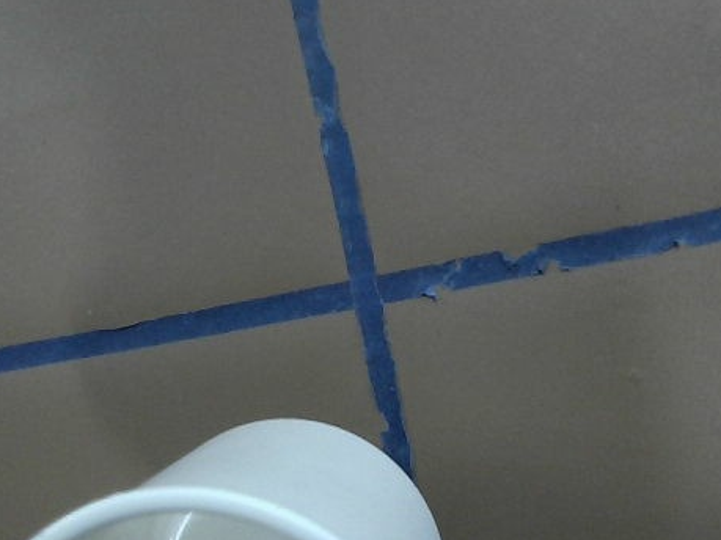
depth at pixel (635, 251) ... 22.0 cm
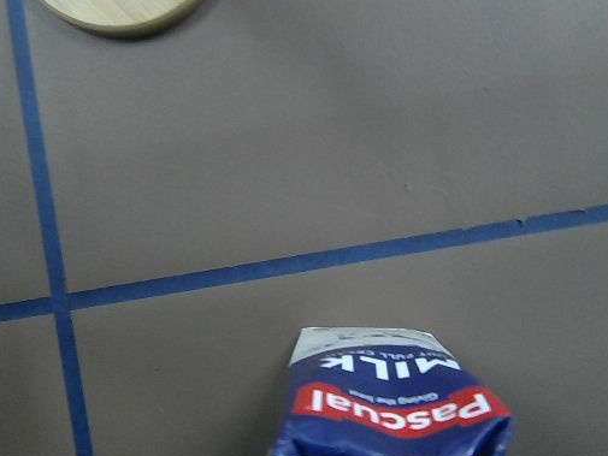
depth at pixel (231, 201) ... 32.2 cm
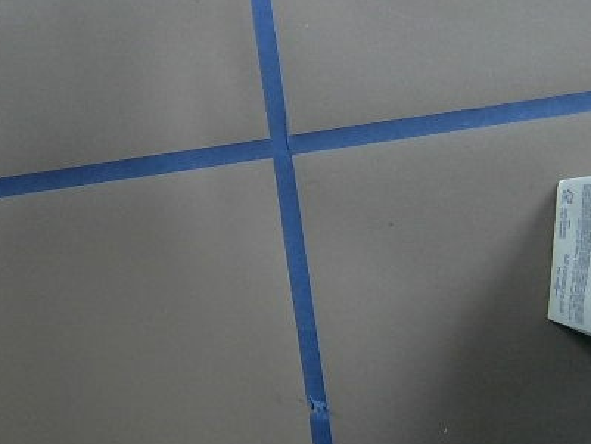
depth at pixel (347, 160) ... 34.7 cm
